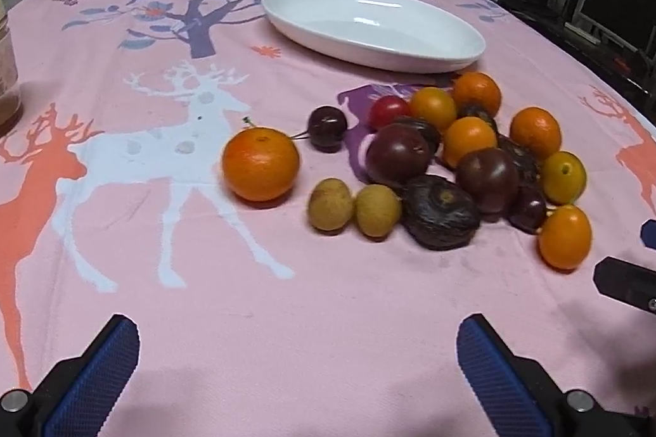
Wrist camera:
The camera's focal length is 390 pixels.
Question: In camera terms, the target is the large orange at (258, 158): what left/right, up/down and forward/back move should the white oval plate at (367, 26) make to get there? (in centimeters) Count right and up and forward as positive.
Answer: -10.6, -19.8, -23.4

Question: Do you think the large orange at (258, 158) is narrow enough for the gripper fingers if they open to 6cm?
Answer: Yes

